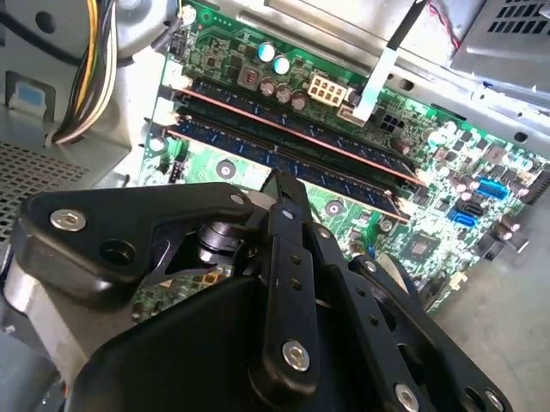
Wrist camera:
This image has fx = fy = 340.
Which has the larger distance to the camera, the spot at pixel <214, 366> or the spot at pixel <106, 139>? Answer: the spot at pixel <106, 139>
Tell me the distance from the viewpoint to the spot at pixel <210, 298>. Answer: approx. 0.075 m
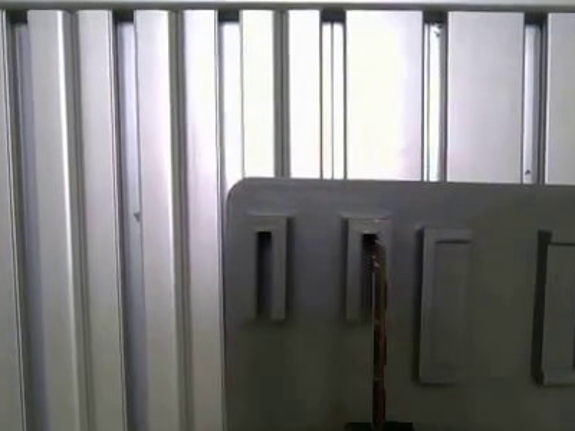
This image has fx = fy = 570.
Tell me the distance from the viewpoint to the spot at pixel <354, 66>. Answer: approx. 0.222 m
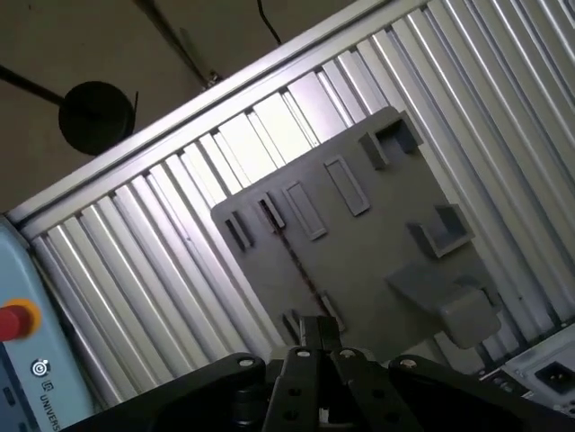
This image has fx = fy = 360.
Tell me the distance from the viewpoint to the spot at pixel <456, 26>. Answer: approx. 0.343 m
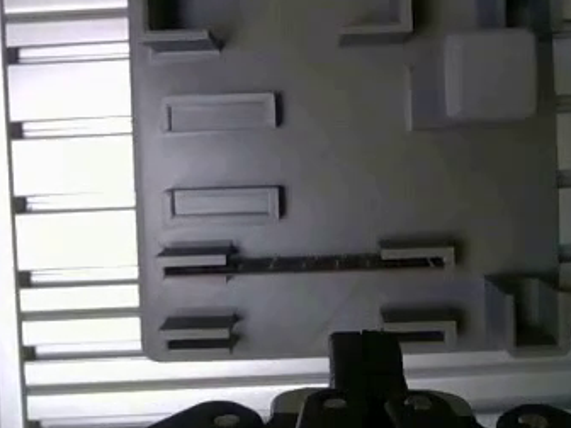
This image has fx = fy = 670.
Tell me the distance from the viewpoint to the spot at pixel <262, 170>. Answer: approx. 0.343 m
